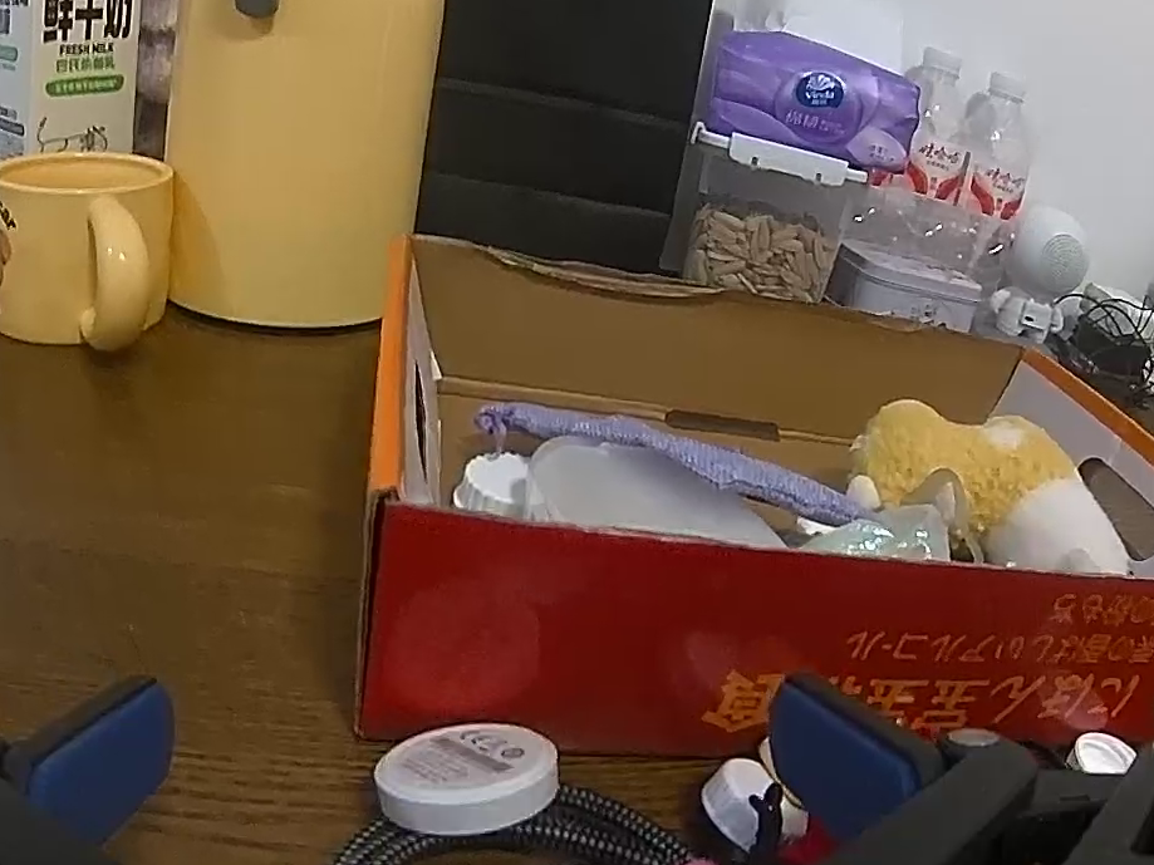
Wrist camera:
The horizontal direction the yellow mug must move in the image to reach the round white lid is right.
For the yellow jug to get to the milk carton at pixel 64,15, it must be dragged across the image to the left.
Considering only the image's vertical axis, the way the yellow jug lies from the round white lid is up.
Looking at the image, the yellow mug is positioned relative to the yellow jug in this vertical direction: down.
